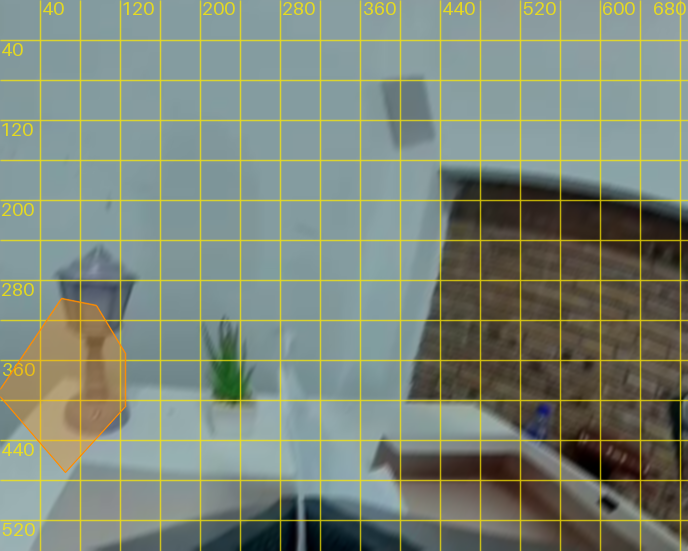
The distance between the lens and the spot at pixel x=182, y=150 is 0.478 meters.
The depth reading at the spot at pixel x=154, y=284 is 0.462 meters.
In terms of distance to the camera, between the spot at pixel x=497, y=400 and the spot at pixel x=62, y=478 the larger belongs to the spot at pixel x=497, y=400.
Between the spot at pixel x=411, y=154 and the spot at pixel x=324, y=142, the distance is 0.379 meters.
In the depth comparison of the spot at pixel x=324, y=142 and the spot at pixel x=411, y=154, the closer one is the spot at pixel x=324, y=142.
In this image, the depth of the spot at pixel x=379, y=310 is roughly 1.005 meters.
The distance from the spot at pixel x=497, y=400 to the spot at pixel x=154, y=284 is 1.057 meters.
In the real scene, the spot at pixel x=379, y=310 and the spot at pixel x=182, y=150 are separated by 0.738 meters, point to point.
